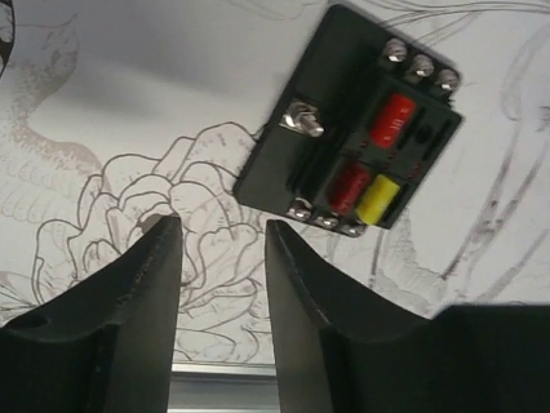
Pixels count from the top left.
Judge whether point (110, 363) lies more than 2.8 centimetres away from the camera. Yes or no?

yes

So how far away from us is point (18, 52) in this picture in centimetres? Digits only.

14.9

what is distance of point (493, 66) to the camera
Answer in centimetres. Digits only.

22.4

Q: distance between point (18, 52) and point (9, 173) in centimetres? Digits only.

4.3

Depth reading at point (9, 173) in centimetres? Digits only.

16.8

